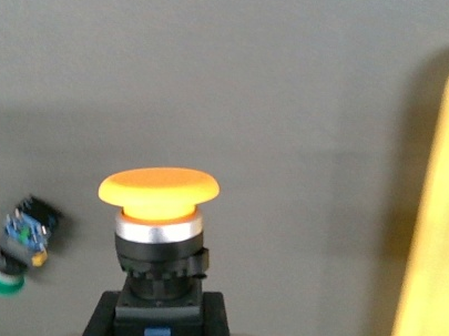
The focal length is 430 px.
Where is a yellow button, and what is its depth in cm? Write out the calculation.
Position in the image: (150, 194)
Edge pixels: (99, 195), (217, 195)
Apparent span = 217 - 99 = 118 px
True span ≈ 3.9 cm
Distance from the camera = focal length · true span / apparent span = 430 · 3.9 / 118 = 14.2 cm
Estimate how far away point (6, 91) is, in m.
0.327
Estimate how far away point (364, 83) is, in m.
0.298
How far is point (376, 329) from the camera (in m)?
0.366
